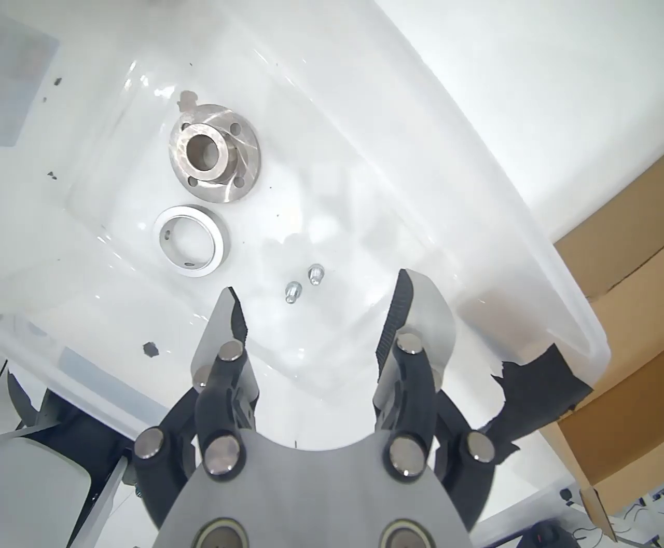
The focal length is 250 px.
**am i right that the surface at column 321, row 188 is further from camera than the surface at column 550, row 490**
No.

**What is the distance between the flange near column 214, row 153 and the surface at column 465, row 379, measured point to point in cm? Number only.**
29.1

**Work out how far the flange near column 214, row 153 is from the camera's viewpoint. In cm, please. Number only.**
16.3

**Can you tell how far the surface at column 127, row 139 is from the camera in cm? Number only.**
16.8

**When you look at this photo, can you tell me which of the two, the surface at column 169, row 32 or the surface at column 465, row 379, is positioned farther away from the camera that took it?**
surface at column 465, row 379

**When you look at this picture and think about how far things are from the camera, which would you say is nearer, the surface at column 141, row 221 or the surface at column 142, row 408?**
surface at column 141, row 221

